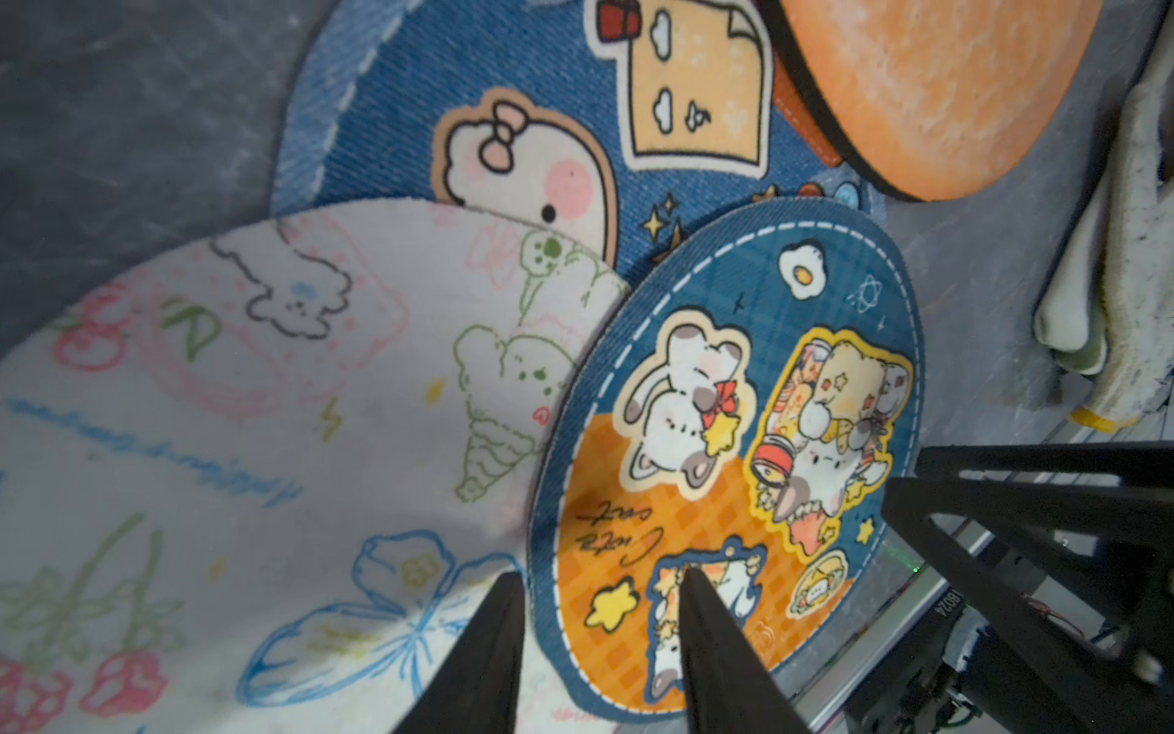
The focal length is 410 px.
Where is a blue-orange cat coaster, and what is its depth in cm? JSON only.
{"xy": [605, 120], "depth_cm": 9.3}
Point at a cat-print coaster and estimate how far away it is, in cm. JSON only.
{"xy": [279, 416], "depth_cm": 8.0}
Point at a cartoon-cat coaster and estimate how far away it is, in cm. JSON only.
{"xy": [735, 432], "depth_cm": 12.7}
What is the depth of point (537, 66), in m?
0.085
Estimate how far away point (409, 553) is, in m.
0.097
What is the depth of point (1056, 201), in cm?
19.1
